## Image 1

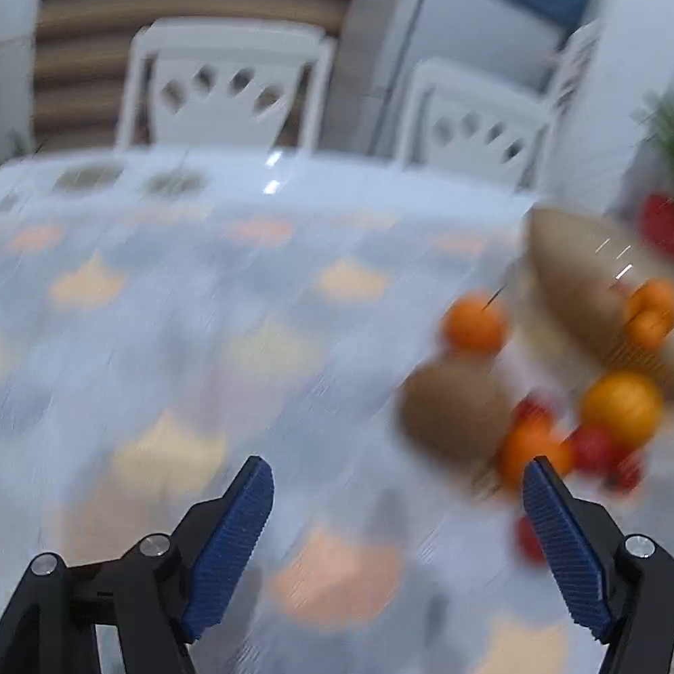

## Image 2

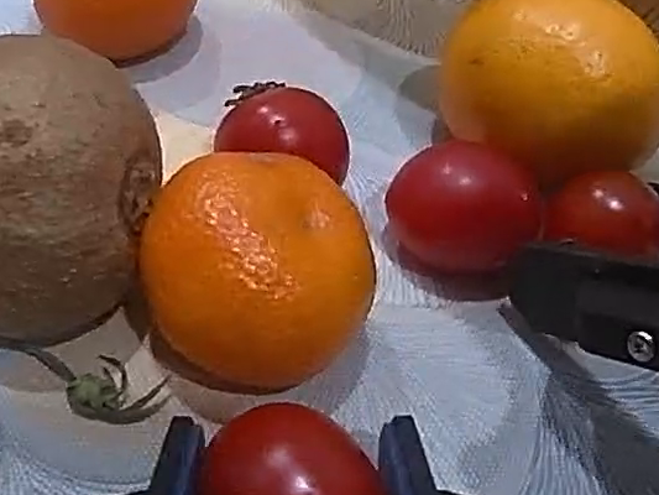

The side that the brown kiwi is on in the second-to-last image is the right.
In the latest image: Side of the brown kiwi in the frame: left.
